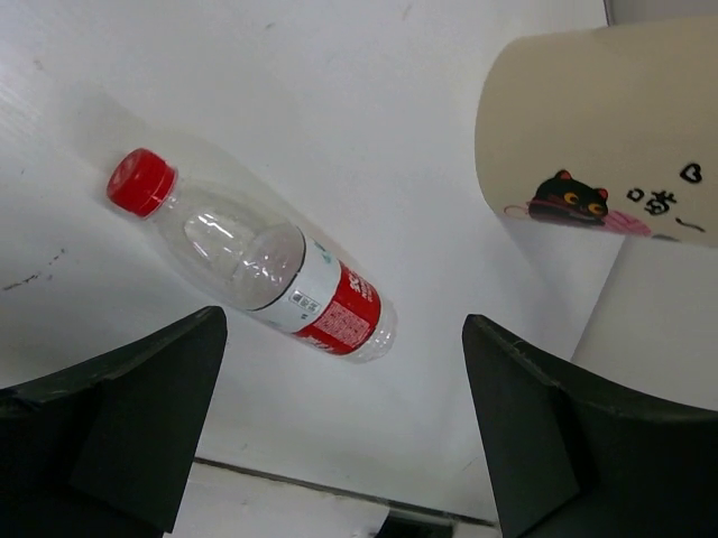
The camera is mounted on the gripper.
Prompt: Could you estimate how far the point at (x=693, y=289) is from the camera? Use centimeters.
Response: 81.7

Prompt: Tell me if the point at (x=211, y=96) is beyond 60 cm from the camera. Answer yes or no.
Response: no

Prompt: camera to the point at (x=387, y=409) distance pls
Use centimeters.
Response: 46.2

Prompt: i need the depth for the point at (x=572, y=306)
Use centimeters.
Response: 76.3

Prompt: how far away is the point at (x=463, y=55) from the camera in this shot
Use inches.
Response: 16.1

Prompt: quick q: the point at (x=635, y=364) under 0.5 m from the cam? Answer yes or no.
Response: no

